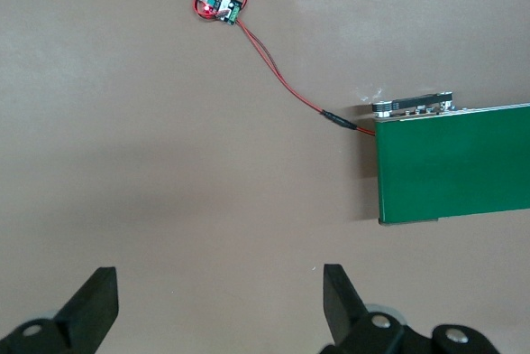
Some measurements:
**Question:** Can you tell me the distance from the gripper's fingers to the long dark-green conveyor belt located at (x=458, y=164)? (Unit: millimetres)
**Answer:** 444

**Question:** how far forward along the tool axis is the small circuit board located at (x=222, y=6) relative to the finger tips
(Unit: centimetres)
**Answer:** 36.5

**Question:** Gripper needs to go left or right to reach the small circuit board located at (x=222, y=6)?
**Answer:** left

